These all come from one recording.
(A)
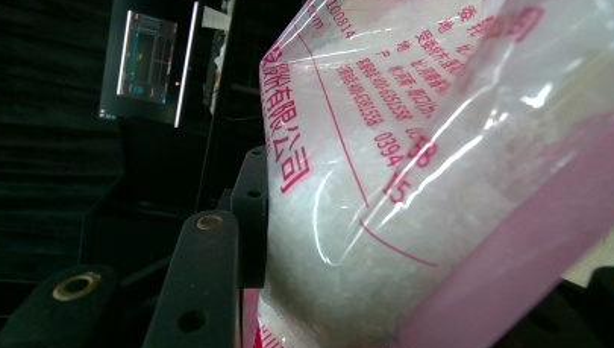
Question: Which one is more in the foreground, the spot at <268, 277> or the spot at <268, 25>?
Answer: The spot at <268, 277>.

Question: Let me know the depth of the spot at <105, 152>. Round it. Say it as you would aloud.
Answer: One hundred seventy-five centimetres.

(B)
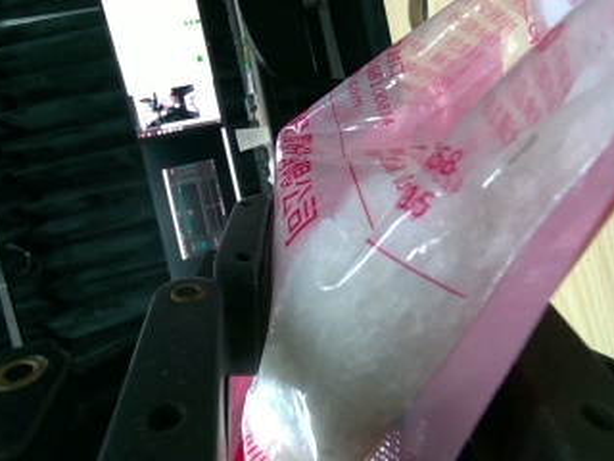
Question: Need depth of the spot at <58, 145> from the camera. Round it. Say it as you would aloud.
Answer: One hundred eighty-five centimetres.

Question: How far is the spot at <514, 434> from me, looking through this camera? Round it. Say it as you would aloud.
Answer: Six centimetres.

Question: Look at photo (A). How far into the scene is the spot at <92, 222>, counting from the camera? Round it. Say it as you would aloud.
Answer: One hundred forty centimetres.

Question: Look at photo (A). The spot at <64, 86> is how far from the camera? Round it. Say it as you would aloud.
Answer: One hundred sixty-three centimetres.

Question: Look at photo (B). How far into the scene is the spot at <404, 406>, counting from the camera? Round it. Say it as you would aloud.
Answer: Seven centimetres.

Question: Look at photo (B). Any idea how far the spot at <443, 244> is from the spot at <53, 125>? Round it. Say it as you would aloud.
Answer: Two hundred seventeen centimetres.

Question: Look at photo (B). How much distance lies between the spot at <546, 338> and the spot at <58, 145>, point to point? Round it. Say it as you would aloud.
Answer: Two hundred sixteen centimetres.

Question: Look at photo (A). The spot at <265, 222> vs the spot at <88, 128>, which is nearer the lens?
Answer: The spot at <265, 222>.

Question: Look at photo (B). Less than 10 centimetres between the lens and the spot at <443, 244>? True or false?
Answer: True.

